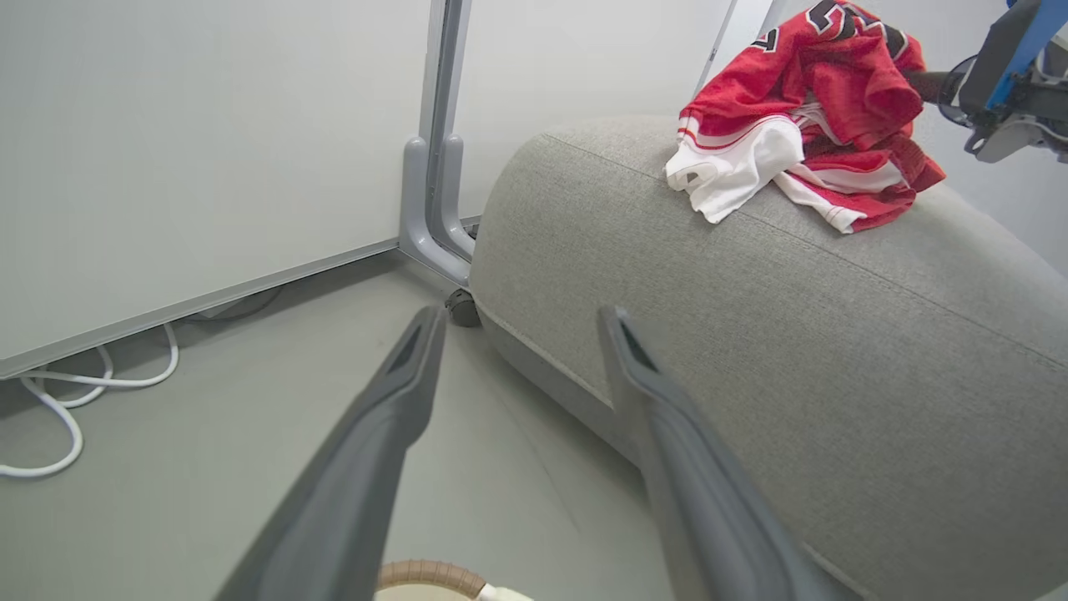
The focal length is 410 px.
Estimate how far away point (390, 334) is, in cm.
60.1
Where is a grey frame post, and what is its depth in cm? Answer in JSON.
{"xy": [435, 208], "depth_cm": 71.8}
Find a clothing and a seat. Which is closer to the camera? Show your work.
Clothing: at (818, 108), depth ≈ 32.5 cm
Seat: at (834, 350), depth ≈ 27.8 cm
Depths: 27.8 < 32.5
Closer: seat
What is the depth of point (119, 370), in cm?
44.7
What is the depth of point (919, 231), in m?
0.30
